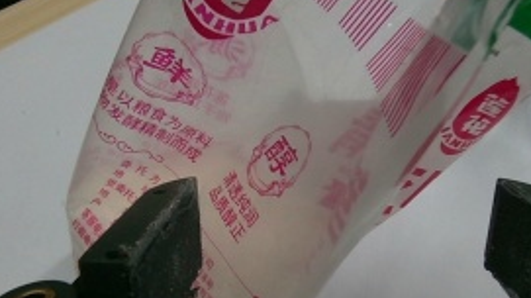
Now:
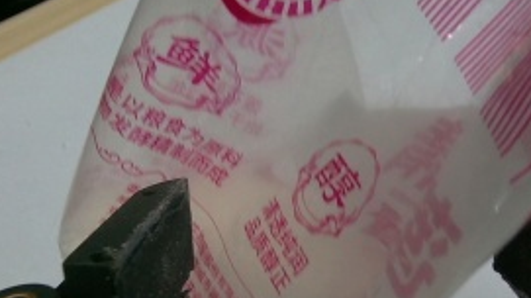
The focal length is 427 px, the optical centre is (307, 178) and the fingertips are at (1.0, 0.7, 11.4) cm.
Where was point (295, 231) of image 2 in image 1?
[249, 194]
